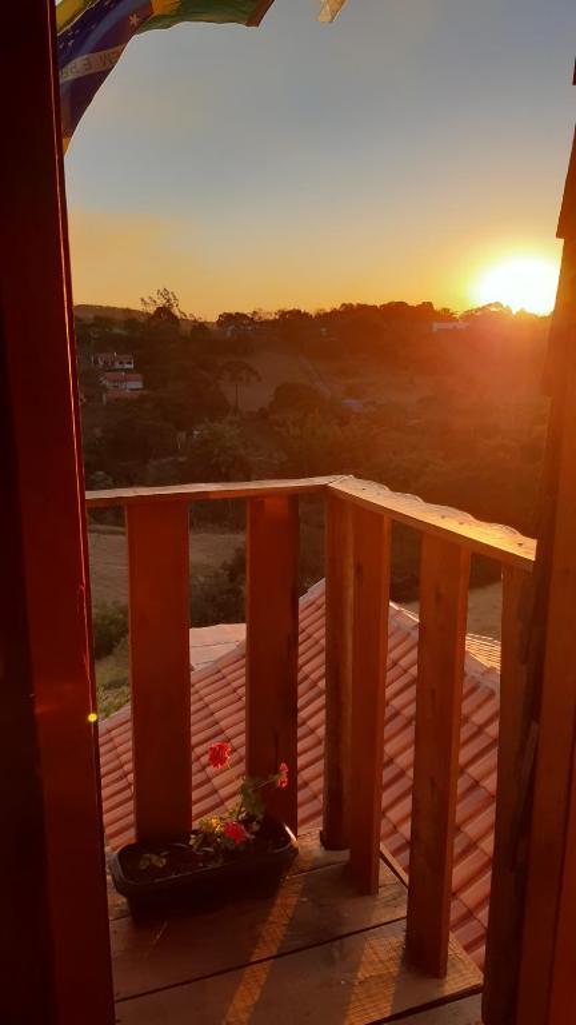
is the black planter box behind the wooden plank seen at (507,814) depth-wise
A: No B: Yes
B
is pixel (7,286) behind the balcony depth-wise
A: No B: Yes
A
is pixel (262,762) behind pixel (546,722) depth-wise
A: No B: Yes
B
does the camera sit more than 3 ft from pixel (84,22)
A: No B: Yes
B
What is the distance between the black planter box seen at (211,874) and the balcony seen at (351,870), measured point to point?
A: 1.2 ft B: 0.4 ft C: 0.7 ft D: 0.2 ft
A
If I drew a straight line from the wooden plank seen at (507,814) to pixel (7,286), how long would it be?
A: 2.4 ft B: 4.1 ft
B
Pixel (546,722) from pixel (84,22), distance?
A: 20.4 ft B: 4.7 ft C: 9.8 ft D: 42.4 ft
B
